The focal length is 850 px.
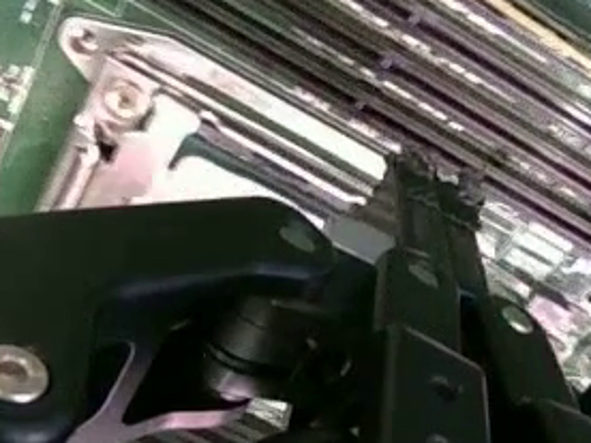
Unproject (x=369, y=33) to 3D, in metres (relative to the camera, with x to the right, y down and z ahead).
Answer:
(0.014, -0.036, 0.166)

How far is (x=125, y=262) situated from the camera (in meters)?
0.09

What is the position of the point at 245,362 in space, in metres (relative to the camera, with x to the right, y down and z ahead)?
(-0.006, 0.018, 0.108)

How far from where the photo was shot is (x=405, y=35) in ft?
0.55

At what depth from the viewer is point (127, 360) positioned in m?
0.10

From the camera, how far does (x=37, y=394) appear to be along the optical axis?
72mm

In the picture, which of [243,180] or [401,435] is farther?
[243,180]

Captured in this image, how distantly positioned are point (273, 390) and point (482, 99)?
88mm

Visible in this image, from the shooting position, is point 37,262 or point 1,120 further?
point 1,120

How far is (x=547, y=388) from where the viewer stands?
10.7 centimetres

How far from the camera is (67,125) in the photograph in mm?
186

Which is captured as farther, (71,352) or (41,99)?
(41,99)

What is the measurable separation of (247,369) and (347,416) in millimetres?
20

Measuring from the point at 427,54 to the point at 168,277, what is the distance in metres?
0.09

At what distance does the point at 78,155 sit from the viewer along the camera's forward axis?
182mm

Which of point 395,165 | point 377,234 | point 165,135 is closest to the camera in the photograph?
point 377,234

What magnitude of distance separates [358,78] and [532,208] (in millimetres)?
47

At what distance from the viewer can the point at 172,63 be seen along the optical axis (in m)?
0.17

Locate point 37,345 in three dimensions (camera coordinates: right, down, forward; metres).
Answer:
(-0.023, 0.011, 0.077)

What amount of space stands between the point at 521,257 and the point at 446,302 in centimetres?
8.5

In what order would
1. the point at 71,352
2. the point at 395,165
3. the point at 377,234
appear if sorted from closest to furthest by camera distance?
the point at 71,352 → the point at 377,234 → the point at 395,165

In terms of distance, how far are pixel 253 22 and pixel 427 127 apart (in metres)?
0.04

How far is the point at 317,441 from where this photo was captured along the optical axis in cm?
8.4
